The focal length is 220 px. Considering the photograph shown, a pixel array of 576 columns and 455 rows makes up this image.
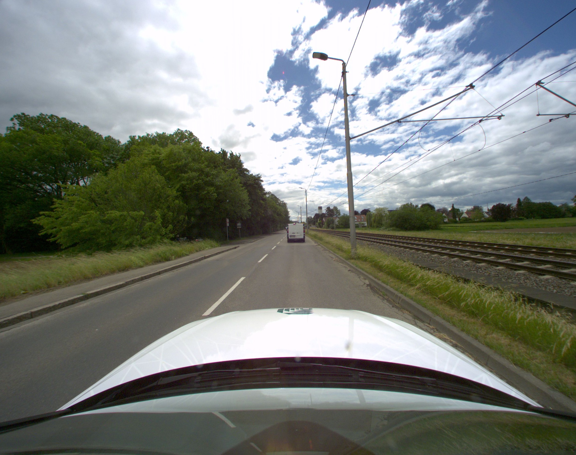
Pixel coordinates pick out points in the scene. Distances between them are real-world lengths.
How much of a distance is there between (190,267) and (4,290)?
16.7 feet

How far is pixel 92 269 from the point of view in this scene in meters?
7.96

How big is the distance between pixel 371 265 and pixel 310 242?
1433 centimetres

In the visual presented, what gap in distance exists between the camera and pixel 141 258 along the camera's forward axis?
10495 mm

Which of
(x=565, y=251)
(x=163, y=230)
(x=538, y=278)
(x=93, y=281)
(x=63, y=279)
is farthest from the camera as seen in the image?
(x=163, y=230)

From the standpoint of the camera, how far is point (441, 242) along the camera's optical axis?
594 inches

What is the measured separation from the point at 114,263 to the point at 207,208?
1833 centimetres

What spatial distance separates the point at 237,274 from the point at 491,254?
10766 millimetres

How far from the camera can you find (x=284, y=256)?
11499 mm

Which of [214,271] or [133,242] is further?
[133,242]

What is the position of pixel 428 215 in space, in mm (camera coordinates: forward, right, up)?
(69637, 44036, 3477)

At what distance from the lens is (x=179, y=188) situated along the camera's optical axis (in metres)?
22.5

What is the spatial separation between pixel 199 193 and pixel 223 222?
787 centimetres

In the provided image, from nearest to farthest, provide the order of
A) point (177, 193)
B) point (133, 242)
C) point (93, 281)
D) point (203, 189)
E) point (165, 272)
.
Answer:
1. point (93, 281)
2. point (165, 272)
3. point (133, 242)
4. point (177, 193)
5. point (203, 189)

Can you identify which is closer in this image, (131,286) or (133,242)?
(131,286)

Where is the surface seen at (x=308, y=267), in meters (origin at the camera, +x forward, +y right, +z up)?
(8.26, 0.65, -1.55)

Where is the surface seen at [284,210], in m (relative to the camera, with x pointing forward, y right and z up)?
(65.36, -2.24, 4.86)

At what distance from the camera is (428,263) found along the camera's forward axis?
904cm

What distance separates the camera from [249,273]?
7.26 metres

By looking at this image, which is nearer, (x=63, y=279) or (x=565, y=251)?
(x=63, y=279)

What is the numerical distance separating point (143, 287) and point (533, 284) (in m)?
10.7

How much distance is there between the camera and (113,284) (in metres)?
6.31

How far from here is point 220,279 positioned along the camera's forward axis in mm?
6813
